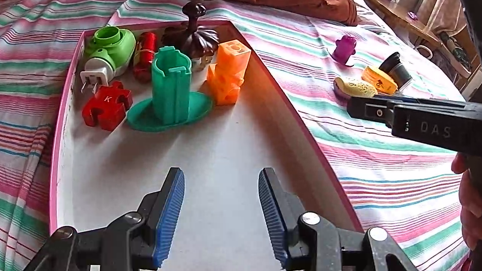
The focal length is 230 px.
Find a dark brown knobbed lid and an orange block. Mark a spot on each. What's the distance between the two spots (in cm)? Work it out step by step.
Dark brown knobbed lid: pixel (194, 34), depth ≈ 23.3 cm
Orange block: pixel (228, 72), depth ≈ 19.1 cm
Offset across the image ≈ 5.9 cm
Depth offset = 23.3 - 19.1 = 4.2 cm
Total distance = √(offset across the image² + depth offset²) = √(5.9² + 4.2²) = 7.2 cm
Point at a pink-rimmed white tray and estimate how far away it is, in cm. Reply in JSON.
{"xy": [257, 70], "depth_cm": 23.6}
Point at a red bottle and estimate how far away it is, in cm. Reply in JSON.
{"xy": [144, 53], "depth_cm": 21.9}
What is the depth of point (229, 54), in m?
0.180
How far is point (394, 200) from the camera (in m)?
0.179
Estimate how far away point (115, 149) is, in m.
0.170
